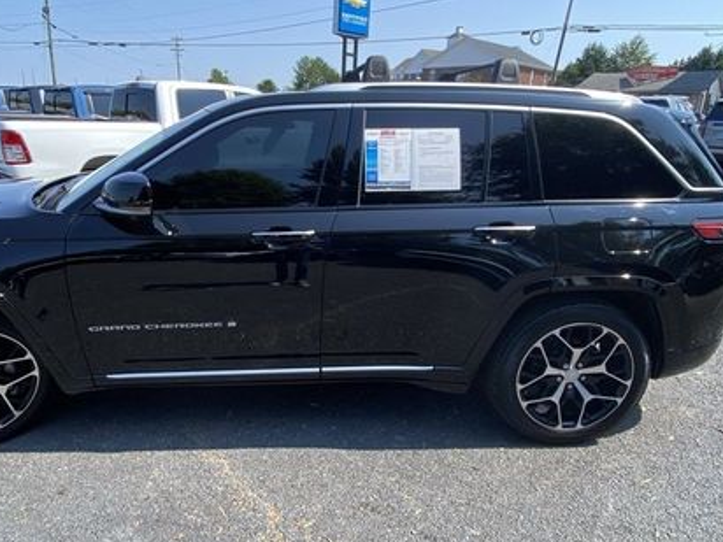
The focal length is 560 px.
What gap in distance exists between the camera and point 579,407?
3159 mm

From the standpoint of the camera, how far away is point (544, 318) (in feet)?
9.87

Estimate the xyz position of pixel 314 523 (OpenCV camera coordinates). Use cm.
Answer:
(-21, 111, 242)

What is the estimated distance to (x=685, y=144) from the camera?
10.2 ft

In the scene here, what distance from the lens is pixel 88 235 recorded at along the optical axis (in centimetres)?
258

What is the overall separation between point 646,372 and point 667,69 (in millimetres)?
83863

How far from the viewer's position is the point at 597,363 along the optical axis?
3.15 m

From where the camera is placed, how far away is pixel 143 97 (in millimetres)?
8300

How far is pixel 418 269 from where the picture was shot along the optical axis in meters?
2.83

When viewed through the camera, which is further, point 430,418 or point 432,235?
point 430,418

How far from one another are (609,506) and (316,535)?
1376 millimetres

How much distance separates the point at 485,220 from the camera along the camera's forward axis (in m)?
2.85

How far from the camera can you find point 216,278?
2.69m

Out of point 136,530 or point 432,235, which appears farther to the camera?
point 432,235

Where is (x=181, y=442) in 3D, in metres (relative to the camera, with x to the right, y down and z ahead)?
(-0.97, 0.93, 2.90)

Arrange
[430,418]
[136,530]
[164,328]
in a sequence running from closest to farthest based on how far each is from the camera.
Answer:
1. [136,530]
2. [164,328]
3. [430,418]

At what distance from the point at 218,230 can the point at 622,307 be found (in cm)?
221

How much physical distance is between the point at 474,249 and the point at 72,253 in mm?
1970

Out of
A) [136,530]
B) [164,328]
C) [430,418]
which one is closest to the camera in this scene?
[136,530]

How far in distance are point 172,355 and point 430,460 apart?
144 cm

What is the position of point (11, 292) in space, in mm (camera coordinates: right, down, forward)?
(-1702, 103, 2553)

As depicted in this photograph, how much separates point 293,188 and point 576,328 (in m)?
1.68

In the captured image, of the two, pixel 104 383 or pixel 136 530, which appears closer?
pixel 136 530
